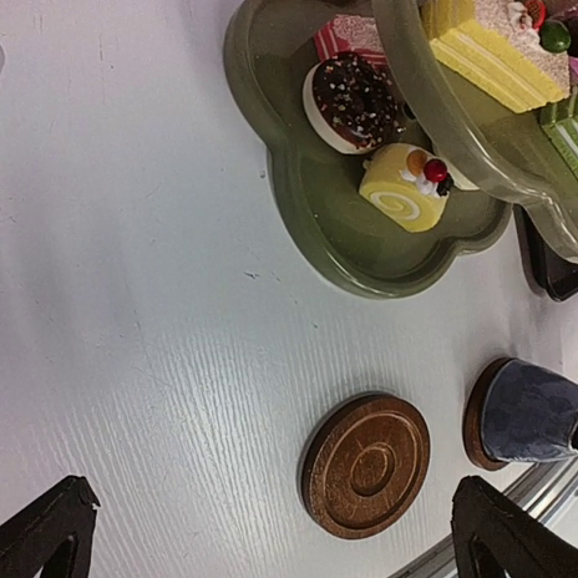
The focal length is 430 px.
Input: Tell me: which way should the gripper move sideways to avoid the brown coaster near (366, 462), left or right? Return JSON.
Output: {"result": "left"}
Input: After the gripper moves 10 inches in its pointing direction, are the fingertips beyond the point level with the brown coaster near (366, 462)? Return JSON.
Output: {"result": true}
